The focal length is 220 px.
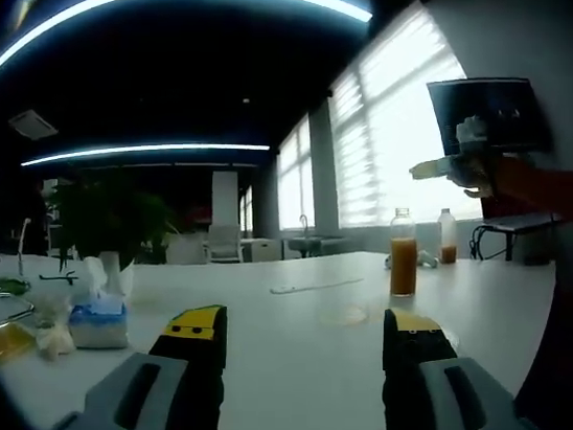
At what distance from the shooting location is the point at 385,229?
5.628 feet

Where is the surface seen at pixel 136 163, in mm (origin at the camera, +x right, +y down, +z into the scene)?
(-3357, -1124, 4001)

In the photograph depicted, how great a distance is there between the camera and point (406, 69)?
4.420 ft

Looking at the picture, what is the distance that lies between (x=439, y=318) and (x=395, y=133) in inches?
66.30

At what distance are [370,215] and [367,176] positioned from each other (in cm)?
36.6

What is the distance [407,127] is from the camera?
145.3 centimetres

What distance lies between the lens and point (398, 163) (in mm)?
1569

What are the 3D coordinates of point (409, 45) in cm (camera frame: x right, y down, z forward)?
(101.3, -144.5, 123.6)

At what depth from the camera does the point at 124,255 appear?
38.6 centimetres

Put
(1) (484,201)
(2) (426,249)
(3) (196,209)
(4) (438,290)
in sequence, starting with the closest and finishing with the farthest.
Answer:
(4) (438,290)
(1) (484,201)
(2) (426,249)
(3) (196,209)

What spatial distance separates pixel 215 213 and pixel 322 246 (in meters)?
3.919

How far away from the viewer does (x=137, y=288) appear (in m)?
0.548

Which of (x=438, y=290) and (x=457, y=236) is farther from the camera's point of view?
(x=457, y=236)

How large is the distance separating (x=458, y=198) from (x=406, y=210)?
1.003 m

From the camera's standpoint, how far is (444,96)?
0.688m

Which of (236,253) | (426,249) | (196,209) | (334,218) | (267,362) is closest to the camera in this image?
(267,362)

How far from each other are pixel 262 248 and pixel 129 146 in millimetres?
3133

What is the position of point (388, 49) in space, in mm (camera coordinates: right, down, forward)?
(930, -1561, 1479)

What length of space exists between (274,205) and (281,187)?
0.552 metres

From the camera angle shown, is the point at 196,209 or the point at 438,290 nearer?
the point at 438,290

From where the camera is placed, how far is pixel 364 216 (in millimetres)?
1985

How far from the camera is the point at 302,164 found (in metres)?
3.460

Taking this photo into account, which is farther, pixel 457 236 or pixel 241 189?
pixel 241 189
